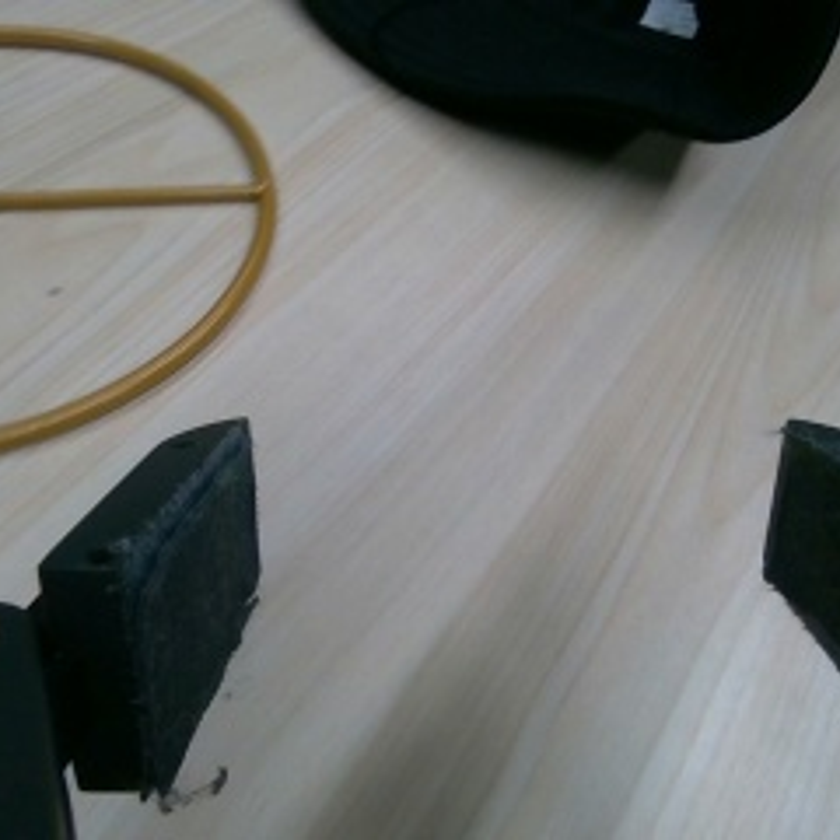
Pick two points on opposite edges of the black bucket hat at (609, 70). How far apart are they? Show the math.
Real span ≈ 13.5 cm
Opposite edges: (376, 70), (820, 70)
Span in pixels = 820 − 376 = 444 px
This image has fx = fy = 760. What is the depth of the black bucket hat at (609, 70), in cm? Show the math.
Distance from the camera = focal length × real span ÷ span in pixels = 760 × 13.5 ÷ 444 = 23.1 cm
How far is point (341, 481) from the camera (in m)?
0.170
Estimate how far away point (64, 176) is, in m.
0.210
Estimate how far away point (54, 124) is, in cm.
22.1
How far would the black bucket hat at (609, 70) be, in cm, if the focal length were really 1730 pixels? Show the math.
Distance from the camera = focal length × real span ÷ span in pixels = 1730 × 13.5 ÷ 444 = 52.6 cm
